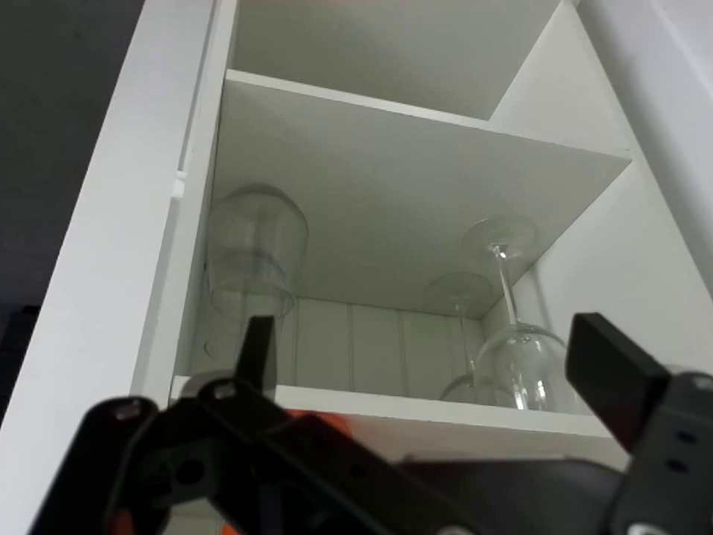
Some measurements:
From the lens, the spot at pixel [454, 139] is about 45.7 cm away.
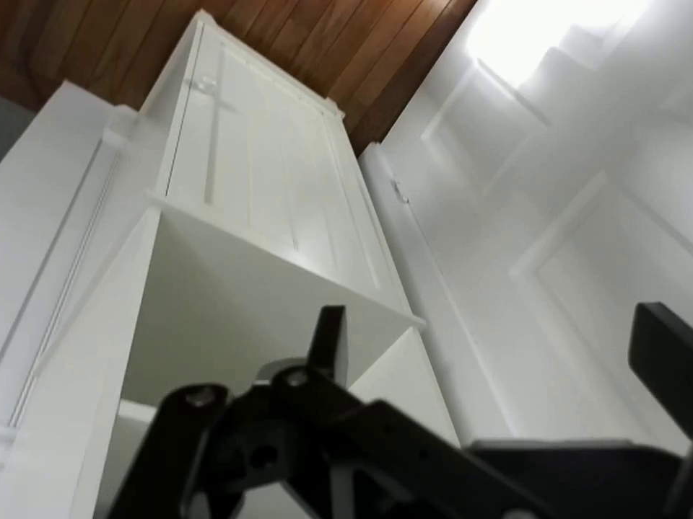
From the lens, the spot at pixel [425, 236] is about 117.3 cm away.
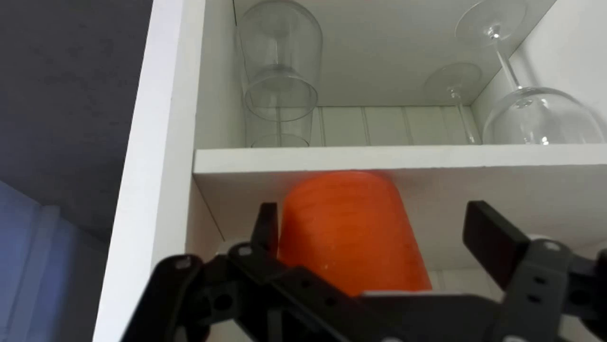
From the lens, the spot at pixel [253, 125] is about 38.4 cm away.
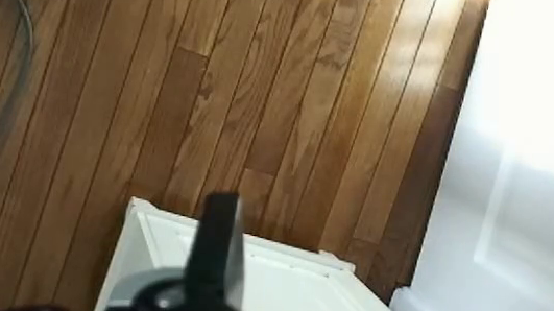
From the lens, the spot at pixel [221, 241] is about 13.7 cm away.
